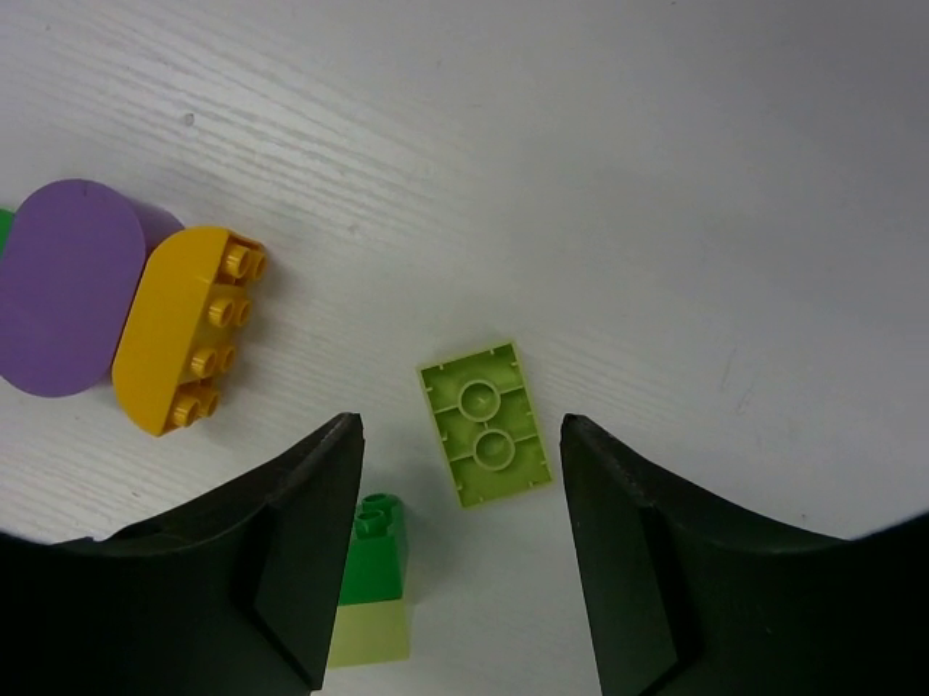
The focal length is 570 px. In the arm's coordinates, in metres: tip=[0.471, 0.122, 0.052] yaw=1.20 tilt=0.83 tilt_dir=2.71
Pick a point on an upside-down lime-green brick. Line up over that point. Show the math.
Upside-down lime-green brick: at (486, 429)
Going straight down, the gripper lands at: (455, 410)
Gap right in the image ≈ 0.010 m
Gap up in the image ≈ -0.006 m
Image right, in the arm's axes = (cos(yaw), sin(yaw)) = (cos(1.20), sin(1.20)) = (0.362, 0.932)
Image up, in the arm's axes = (-sin(yaw), cos(yaw)) = (-0.932, 0.362)
Move = gap right * image right + gap up * image up = 0.010 * (0.362, 0.932) + (-0.006) * (-0.932, 0.362) = (0.009, 0.007) m
New position = tip + move = (0.471, 0.122) + (0.009, 0.007) = (0.480, 0.129) m
Distance to move = sqrt(0.009^2 + 0.007^2) = 0.011 m
Lined up already (within 0.02 m)? 0.011 < 0.02, so yes
